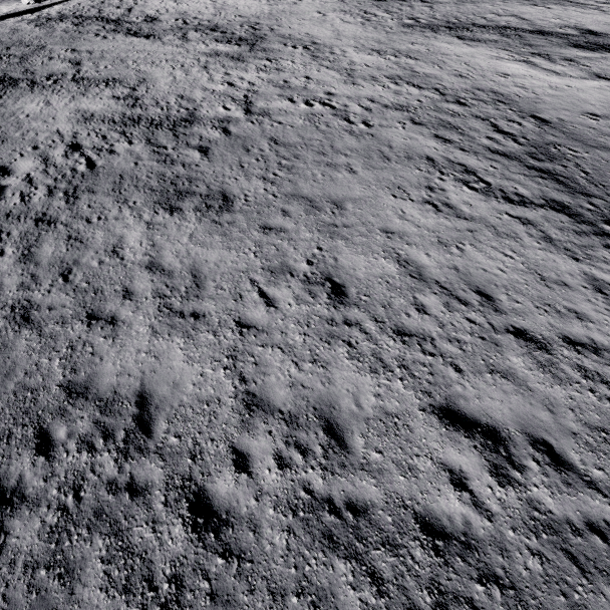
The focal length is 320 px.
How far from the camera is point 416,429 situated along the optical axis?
6720 mm

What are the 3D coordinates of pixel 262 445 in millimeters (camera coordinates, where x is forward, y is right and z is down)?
(6541, -871, 2849)

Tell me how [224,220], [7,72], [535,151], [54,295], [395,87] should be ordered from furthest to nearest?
[7,72]
[395,87]
[535,151]
[224,220]
[54,295]

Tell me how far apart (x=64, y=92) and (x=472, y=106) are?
23872mm

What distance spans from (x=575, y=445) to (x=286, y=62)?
2630cm

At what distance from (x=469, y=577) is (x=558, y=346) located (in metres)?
5.61

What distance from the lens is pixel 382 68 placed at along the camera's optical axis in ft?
69.8

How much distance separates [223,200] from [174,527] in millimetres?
10193

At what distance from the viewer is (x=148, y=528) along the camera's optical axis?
5643mm

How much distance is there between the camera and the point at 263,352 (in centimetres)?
792

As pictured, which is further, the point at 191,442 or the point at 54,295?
the point at 54,295

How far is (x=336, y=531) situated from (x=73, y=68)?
31270 mm

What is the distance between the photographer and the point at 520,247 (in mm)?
10318

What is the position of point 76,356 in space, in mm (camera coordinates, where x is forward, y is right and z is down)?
(7869, -5664, 1272)

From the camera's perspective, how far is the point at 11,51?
24407 millimetres

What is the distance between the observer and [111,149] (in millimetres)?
14628

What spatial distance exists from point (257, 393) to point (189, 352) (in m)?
2.09

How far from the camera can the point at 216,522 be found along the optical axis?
571 cm

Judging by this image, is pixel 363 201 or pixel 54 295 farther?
pixel 363 201

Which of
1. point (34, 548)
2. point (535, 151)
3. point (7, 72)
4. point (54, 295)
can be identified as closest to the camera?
point (34, 548)

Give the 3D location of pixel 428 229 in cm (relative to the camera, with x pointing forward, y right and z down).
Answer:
(1091, 418, -258)

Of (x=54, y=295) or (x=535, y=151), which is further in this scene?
(x=535, y=151)

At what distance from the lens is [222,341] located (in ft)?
26.7
